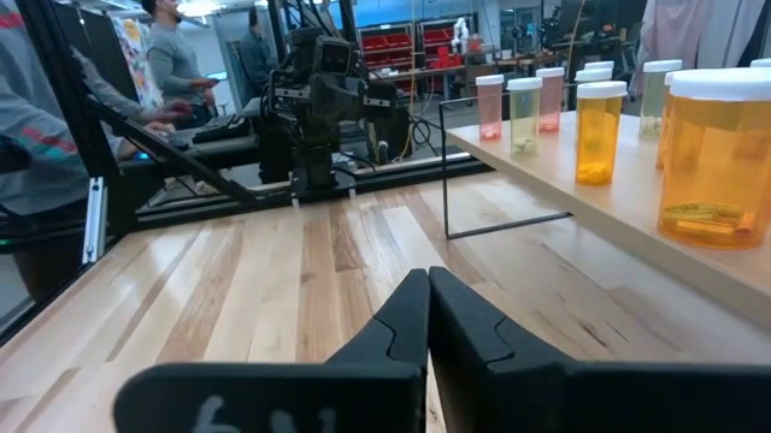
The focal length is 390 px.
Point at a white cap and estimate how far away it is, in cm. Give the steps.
Position in the image: (606, 89)
Opposite edges: (577, 89), (625, 89)
Size in pixels = 625 - 577 = 48 px
True size ≈ 2.8 cm
Depth = focal length * true size / size in pixels = 390 * 2.8 / 48 = 22.8 cm
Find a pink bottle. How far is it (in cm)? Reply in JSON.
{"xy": [552, 73], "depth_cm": 39.1}
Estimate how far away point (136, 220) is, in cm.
68.8
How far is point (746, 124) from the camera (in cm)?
14.5
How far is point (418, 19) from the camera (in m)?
3.06
